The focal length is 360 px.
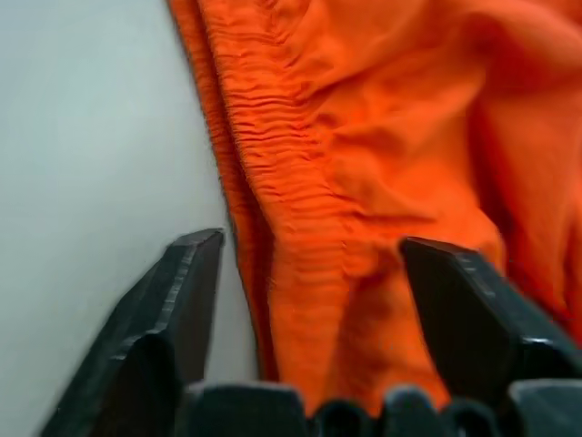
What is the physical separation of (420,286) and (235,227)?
2.20 inches

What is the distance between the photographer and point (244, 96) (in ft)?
0.35

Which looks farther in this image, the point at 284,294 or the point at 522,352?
the point at 284,294

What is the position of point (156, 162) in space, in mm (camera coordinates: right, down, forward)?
(-39, -16, 106)

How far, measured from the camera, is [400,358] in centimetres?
10.3

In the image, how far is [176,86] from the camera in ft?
0.37

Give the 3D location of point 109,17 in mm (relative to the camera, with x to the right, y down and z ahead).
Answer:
(-54, -61, 109)

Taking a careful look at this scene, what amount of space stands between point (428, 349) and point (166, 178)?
8.5 cm

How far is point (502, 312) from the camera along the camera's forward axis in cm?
6.4

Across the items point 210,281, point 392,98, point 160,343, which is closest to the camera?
point 160,343

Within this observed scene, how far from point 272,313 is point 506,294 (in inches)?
2.21

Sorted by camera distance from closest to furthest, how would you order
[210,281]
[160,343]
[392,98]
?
[160,343] → [210,281] → [392,98]

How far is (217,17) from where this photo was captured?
111 mm

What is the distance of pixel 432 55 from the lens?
0.384 feet

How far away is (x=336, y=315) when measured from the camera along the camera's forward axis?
0.10 meters

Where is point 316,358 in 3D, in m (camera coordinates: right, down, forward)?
(0.008, 0.039, 0.098)

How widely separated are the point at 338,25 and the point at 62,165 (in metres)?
0.09

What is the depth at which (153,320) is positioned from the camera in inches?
2.41

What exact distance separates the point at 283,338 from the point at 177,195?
5.1cm

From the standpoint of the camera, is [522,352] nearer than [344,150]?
Yes

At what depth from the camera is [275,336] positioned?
0.321ft

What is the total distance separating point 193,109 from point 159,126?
1.2 cm
